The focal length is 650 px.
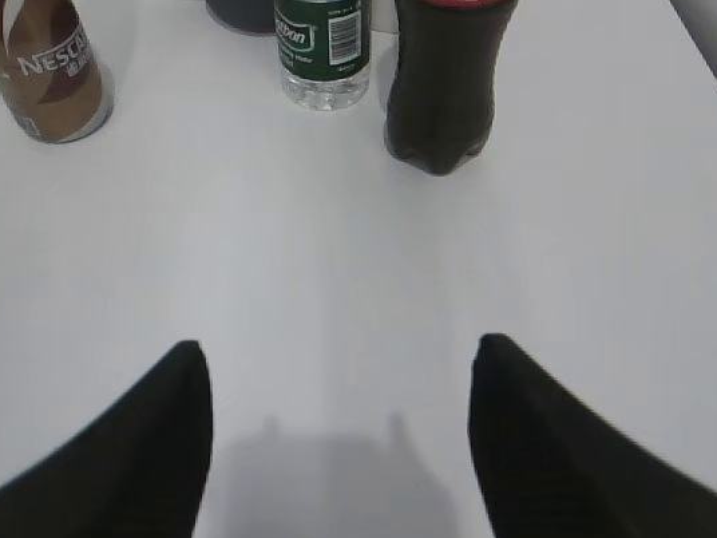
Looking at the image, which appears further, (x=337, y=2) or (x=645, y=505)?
(x=337, y=2)

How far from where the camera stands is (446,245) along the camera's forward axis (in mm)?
348

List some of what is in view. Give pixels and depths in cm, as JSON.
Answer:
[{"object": "dark cola bottle", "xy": [448, 56], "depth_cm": 30.4}]

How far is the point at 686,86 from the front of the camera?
41.9 cm

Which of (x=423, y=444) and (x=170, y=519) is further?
(x=423, y=444)

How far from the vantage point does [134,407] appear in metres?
0.093

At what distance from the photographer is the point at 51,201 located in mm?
368

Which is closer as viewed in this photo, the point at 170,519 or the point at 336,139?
the point at 170,519

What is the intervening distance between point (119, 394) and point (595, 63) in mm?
353

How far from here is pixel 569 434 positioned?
0.282 ft

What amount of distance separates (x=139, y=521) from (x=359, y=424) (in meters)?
0.212

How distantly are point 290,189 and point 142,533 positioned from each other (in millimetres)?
297

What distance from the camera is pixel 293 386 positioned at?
0.302 m

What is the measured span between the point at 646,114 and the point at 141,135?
0.309 m

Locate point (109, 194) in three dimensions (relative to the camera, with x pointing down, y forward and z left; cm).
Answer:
(-4.2, 37.0, 14.1)

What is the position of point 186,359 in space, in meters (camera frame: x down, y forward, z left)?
(0.015, 0.109, 0.028)

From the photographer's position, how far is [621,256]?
343 mm

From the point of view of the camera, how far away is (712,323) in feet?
1.049
